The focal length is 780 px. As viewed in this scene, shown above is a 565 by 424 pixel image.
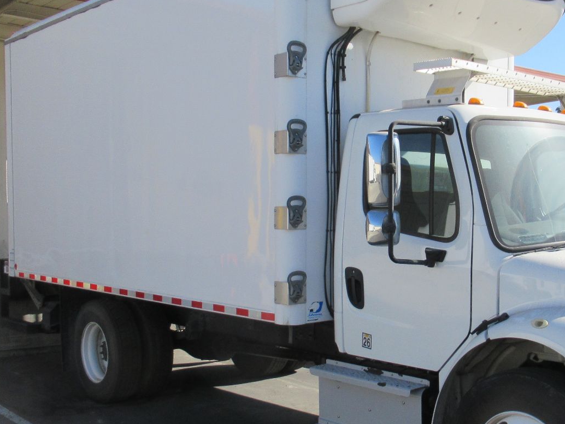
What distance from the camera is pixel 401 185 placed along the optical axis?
465 cm

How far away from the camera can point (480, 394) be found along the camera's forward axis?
13.7 feet

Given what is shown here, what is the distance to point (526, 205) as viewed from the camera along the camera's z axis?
4.50m

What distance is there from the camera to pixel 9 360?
10.2m

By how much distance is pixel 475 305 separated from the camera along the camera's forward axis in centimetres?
438

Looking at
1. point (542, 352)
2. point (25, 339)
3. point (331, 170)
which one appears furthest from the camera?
point (25, 339)

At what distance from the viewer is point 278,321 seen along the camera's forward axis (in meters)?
5.26

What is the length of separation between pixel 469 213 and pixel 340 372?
1.49 meters

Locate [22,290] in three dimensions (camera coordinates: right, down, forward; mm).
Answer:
(-2920, 898, 9227)

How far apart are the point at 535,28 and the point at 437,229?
2209 mm

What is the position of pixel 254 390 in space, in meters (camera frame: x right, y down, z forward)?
(-0.29, 1.91, 8.38)

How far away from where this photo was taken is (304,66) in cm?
526

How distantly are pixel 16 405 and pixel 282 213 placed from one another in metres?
4.15

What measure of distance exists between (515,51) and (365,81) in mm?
1376

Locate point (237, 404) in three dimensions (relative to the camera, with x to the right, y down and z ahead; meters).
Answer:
(-0.44, 1.90, 7.74)

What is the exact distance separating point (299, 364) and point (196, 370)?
132 inches

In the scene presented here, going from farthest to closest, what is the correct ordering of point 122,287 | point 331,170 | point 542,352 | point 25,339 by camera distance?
1. point 25,339
2. point 122,287
3. point 331,170
4. point 542,352

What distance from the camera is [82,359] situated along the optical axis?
8032 millimetres

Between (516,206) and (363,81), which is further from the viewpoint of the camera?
(363,81)

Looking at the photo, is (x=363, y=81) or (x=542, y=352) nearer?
(x=542, y=352)

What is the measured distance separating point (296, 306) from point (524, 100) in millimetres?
4498

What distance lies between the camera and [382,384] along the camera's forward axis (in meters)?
4.84

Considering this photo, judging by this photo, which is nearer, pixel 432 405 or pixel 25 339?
pixel 432 405
